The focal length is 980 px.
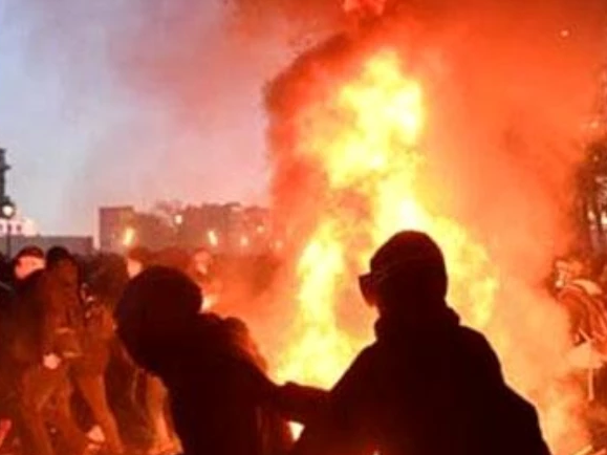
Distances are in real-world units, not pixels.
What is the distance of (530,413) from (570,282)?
5.97m

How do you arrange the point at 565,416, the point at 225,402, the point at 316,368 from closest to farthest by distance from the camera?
1. the point at 225,402
2. the point at 316,368
3. the point at 565,416

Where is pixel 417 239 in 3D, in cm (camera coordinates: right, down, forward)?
(35, 4, 302)

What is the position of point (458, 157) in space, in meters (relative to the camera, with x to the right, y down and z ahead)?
(1.24, -0.56, 7.91)

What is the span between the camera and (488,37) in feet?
26.6

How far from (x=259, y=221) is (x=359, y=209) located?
8.28 meters

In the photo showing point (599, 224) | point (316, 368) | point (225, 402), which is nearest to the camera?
point (225, 402)

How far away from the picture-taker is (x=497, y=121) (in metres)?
8.22

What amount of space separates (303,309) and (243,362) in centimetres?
487

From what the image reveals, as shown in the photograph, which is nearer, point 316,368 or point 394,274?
point 394,274

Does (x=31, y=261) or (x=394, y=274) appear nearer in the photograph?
(x=394, y=274)

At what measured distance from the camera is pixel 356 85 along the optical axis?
7.72 m

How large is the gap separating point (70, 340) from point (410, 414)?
6.59 metres

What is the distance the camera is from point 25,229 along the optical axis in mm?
66163

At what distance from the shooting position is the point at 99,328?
30.9 ft

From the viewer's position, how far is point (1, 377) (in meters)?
10.7

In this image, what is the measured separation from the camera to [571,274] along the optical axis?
8.84m

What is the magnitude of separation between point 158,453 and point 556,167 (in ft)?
15.2

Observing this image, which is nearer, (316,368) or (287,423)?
(287,423)

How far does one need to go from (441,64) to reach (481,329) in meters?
2.14

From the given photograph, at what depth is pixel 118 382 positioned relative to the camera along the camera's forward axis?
38.8ft

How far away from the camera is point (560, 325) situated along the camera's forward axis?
880 cm

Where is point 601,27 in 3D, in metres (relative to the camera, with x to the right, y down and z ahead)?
(2.94, -1.97, 9.80)
